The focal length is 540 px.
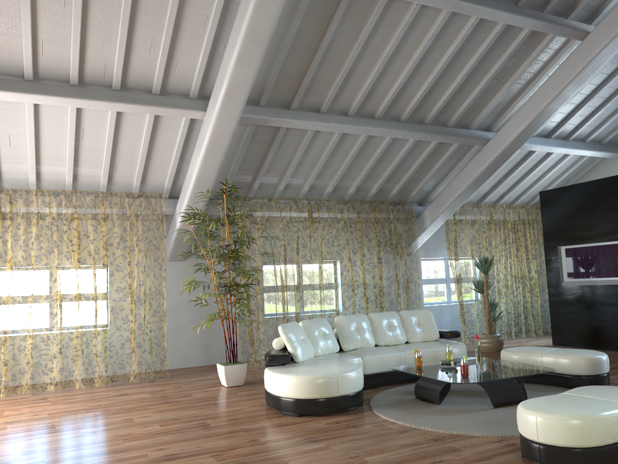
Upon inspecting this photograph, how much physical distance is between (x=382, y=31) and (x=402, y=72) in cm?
77

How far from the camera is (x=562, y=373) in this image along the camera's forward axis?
5526mm

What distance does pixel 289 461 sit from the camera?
3654 mm

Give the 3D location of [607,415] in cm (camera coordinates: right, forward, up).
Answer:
(179, 322, -110)

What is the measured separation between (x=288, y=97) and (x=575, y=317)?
5771 millimetres

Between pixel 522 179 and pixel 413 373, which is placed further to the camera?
pixel 522 179

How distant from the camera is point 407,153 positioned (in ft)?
27.5

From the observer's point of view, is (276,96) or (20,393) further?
(20,393)

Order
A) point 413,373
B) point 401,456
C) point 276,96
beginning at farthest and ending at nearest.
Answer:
1. point 276,96
2. point 413,373
3. point 401,456

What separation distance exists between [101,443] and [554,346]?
286 inches

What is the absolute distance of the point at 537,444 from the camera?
3.30 meters

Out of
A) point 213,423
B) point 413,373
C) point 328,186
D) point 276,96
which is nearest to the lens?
point 213,423

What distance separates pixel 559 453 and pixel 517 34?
531 centimetres

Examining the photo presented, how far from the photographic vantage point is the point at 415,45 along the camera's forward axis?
21.3 feet

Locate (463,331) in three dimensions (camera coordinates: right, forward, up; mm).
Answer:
(5214, 18027, -3344)

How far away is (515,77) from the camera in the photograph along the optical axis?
735cm

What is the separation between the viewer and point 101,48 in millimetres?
5492

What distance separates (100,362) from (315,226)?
6213 millimetres

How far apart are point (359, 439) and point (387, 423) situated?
499 millimetres

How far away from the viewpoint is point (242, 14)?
501 centimetres

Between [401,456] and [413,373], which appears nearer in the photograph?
[401,456]

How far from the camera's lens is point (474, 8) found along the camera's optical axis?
587cm

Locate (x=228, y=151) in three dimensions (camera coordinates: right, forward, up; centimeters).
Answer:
(-111, 735, 110)
